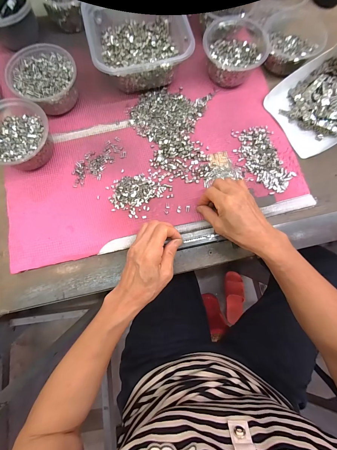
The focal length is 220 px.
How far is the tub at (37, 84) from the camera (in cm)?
39.4
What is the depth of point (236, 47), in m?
0.382
